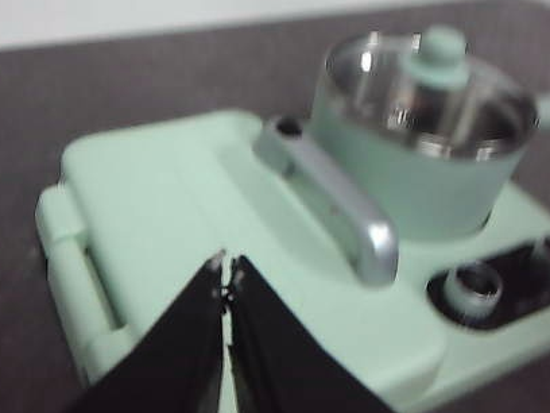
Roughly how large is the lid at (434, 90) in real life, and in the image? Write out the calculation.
Physical span: about 15.3 cm
Opposite edges: (339, 43), (528, 137)
Span in pixels = sqrt((528 - 339)^2 + (137 - 43)^2) = 211 px
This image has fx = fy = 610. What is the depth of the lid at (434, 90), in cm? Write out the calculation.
Depth = focal length * physical span / span in pixels = 610 * 15.3 / 211 = 44.2 cm
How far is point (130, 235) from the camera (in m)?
0.378
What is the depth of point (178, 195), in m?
0.414
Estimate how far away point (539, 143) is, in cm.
68.5
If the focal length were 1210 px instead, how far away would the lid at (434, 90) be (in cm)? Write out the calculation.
Depth = focal length * physical span / span in pixels = 1210 * 15.3 / 211 = 87.7 cm
